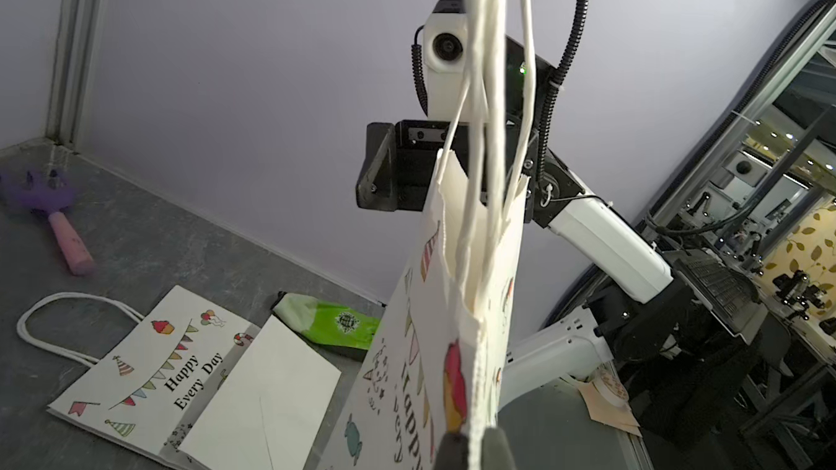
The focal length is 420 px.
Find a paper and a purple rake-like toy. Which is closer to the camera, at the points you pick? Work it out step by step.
Paper: at (602, 412), depth ~ 95.4 cm
Purple rake-like toy: at (44, 195), depth ~ 59.8 cm
Compare the depths: 59.8 < 95.4
Closer: purple rake-like toy
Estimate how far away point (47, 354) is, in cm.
47.8
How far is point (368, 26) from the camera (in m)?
0.67
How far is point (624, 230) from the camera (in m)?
0.46
